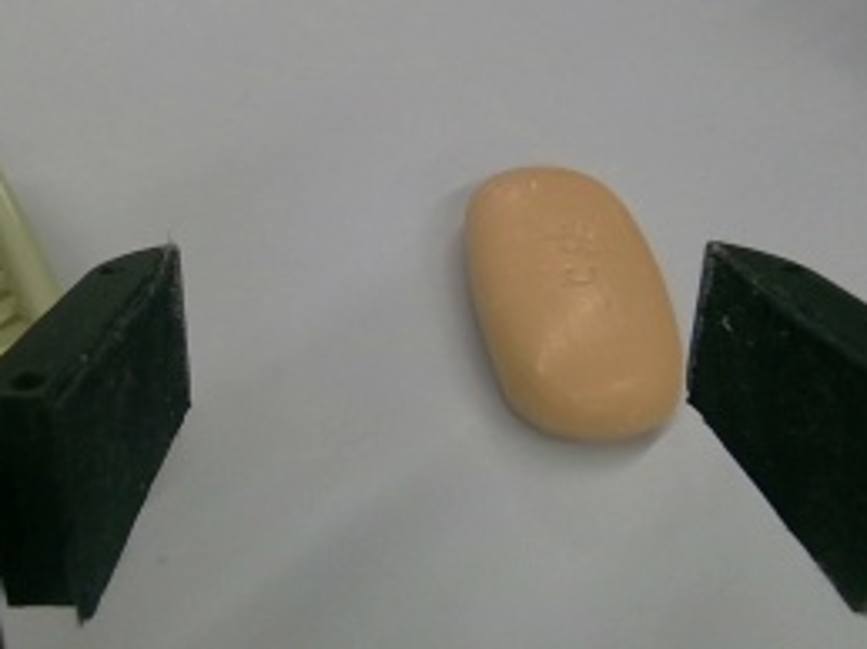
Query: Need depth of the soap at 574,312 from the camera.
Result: That's 19.7 centimeters.
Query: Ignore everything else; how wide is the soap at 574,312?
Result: 5.4 centimeters, roughly.
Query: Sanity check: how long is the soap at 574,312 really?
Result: Somewhere around 8.6 centimeters.
